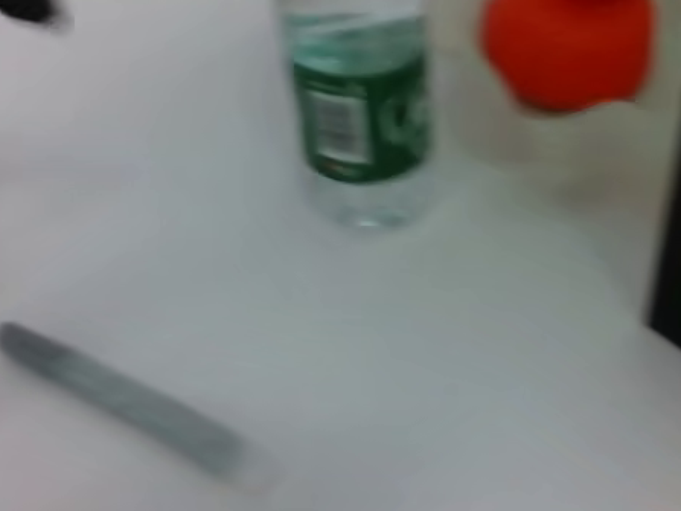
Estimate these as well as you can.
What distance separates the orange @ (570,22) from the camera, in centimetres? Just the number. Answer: 43.3
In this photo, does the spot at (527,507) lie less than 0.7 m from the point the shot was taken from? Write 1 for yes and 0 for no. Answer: 1
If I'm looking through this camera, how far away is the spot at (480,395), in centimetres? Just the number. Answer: 33.9
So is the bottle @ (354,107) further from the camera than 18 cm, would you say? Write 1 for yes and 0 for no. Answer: 1
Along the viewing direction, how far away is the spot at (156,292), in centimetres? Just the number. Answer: 39.5
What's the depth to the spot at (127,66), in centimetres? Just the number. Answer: 52.9
